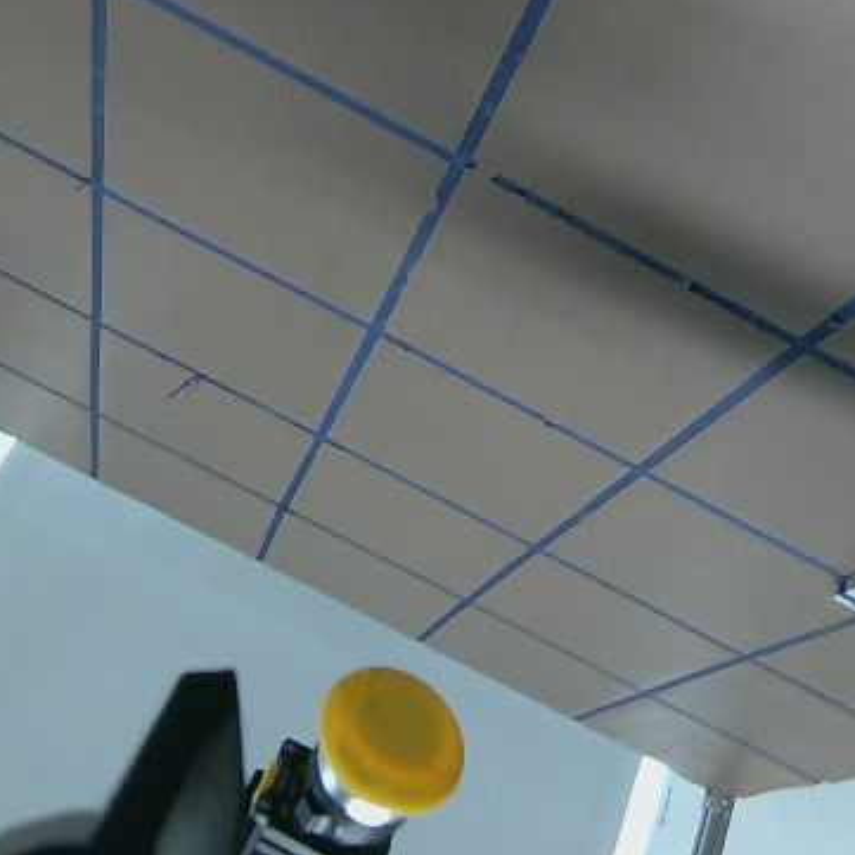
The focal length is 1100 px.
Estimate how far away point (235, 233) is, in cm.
82.1
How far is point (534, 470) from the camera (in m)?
0.947
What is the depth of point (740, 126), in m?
0.558
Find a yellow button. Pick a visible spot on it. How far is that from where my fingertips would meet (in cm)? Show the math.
Where the fingertips would meet: at (569, 688), depth ~ 16.0 cm
Yellow button: at (391, 740), depth ~ 35.1 cm
Forward = object depth - fingertip depth = 35.1 - 16.0 = 19.1 cm
Right of the fingertips ~ -4.2 cm
Down from the fingertips ~ 8.5 cm
Total distance = sqrt(forward**2 + right**2 + down**2) = sqrt(19.1**2 + (-4.2)**2 + 8.5**2) = 21.3 cm
